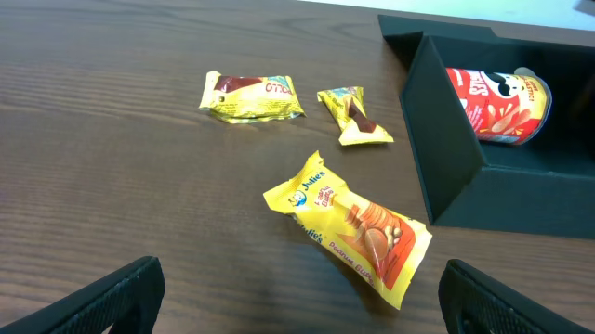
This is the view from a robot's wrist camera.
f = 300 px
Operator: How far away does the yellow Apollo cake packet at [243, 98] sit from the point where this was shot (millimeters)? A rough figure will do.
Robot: 299 mm
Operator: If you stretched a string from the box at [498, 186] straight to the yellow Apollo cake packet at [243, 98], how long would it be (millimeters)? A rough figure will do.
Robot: 229 mm
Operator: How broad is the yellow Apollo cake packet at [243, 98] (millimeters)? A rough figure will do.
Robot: 46 mm
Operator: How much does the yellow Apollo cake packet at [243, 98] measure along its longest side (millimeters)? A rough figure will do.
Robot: 97 mm
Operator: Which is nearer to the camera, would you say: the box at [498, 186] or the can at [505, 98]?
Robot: the box
